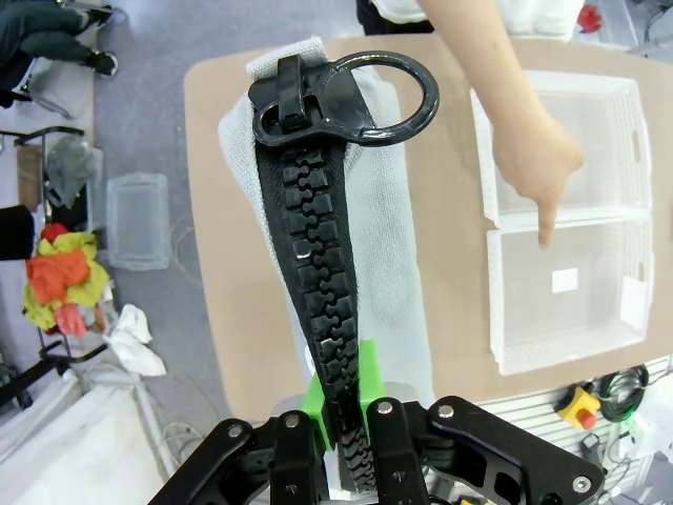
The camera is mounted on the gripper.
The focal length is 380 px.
less depth (pixel <430, 318> vs pixel <148, 424>):
pixel <430, 318>
distance from camera to pixel <367, 117>:
120 mm
farther target (pixel <80, 332>, pixel <414, 150>):
pixel <80, 332>
farthest of pixel <512, 265> and pixel <225, 436>:
pixel <512, 265>
line length pixel <430, 318> to pixel <512, 265>:
161 mm
estimated 3D distance, pixel <414, 150> to pixel <80, 332>:
1412 mm
point-to-point distance pixel <148, 424>–pixel <367, 117>:
1749 mm
